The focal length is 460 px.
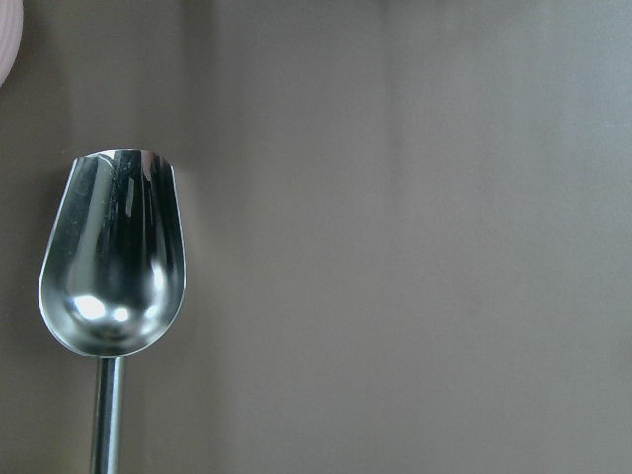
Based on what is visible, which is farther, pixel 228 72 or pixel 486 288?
pixel 486 288

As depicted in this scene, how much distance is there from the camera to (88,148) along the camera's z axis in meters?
0.35

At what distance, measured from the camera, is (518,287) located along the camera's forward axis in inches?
14.80

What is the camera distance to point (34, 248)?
13.69 inches

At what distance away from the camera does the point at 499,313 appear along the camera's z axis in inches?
14.81

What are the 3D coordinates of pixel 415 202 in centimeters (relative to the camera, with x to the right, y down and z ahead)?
(7.8, -2.6, 36.5)

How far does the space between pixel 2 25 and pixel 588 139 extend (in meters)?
0.43

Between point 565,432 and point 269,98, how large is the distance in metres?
0.37

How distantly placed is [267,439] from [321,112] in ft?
0.87

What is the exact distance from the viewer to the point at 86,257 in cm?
32.1

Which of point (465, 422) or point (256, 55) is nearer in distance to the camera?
point (256, 55)

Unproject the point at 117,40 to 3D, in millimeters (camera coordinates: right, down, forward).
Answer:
(-150, -146, 343)

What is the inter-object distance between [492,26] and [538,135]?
95mm

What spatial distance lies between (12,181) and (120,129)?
3.55 inches

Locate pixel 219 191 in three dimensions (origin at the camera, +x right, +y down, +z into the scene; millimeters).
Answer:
(-76, -35, 355)

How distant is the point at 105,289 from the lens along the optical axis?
321mm

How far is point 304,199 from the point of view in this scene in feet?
1.18

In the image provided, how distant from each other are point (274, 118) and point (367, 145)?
0.08 meters

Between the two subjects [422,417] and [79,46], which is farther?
[422,417]

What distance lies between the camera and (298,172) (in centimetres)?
35.8

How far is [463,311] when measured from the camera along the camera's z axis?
1.227 ft
